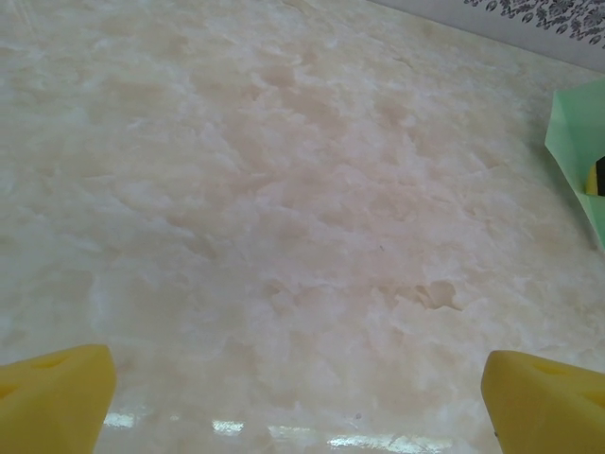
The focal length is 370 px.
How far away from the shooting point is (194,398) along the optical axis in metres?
0.246

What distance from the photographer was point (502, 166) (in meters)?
0.430

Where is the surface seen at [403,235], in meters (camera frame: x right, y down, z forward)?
(0.100, 0.005, 0.349)

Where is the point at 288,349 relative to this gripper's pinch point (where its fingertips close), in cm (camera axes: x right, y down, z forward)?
(-0.6, 5.4, 18.3)

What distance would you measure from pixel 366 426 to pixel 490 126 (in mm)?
382

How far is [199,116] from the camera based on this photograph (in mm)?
354

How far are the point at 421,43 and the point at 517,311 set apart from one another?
1.218 ft

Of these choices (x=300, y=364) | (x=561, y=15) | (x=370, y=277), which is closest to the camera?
(x=300, y=364)

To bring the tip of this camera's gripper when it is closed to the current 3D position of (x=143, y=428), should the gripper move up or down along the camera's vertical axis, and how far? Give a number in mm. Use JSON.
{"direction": "down", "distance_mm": 91}

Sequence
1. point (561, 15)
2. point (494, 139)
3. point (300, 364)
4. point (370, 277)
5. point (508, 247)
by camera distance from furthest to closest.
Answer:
point (561, 15), point (494, 139), point (508, 247), point (370, 277), point (300, 364)

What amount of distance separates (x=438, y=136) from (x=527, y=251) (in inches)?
6.13

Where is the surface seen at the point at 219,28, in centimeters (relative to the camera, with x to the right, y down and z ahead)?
(-8.7, -22.8, 41.8)

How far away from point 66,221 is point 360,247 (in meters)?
0.238

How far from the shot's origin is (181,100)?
35.8cm

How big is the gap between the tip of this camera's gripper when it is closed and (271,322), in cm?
19.3

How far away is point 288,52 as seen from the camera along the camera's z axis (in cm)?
42.9

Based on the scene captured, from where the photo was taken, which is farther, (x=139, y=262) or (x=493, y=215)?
(x=493, y=215)

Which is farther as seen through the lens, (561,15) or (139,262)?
(561,15)

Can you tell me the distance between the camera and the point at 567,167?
414 mm

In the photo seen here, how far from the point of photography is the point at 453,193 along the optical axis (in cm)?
39.0

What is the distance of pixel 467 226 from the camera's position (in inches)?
14.74

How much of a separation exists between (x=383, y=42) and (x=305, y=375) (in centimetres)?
42.5

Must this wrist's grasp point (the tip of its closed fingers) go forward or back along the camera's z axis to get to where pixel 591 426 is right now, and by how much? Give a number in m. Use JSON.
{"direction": "back", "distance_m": 0.032}

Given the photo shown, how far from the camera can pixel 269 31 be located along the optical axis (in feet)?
1.435

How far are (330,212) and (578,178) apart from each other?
29.6 cm

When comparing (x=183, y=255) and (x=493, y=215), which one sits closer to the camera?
(x=183, y=255)

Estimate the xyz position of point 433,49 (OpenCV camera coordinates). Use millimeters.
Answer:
(188, -248, 506)
